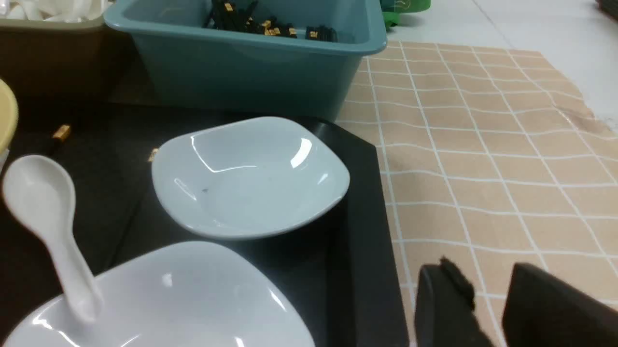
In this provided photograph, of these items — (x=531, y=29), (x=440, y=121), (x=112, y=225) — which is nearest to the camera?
(x=112, y=225)

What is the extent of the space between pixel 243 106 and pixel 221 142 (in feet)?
0.192

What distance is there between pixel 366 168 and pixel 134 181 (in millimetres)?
171

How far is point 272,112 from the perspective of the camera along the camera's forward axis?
1.286ft

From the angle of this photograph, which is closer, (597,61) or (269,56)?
(269,56)

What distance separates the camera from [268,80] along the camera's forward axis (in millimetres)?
359

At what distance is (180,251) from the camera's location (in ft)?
0.796

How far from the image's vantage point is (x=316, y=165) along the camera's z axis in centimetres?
31.7

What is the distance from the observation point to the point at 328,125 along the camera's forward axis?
0.368m

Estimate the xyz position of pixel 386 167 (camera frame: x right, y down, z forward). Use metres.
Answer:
(0.055, -0.011, 0.358)

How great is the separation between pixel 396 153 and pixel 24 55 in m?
0.317

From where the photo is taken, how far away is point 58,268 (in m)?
0.229

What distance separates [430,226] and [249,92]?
185 mm

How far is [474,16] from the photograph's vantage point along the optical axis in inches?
26.82

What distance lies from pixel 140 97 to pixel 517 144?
0.354 meters

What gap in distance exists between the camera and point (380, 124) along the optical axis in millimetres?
411

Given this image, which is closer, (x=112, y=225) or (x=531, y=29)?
(x=112, y=225)

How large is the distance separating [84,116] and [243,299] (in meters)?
0.252

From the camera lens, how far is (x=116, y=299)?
22.8 centimetres

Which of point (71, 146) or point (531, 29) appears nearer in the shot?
point (71, 146)

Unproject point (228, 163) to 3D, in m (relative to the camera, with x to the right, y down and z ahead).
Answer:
(-0.070, -0.014, 0.339)

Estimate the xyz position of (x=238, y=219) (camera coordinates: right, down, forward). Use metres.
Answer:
(-0.055, 0.026, 0.299)

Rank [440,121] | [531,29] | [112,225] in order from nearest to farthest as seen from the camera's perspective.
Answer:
[112,225]
[440,121]
[531,29]
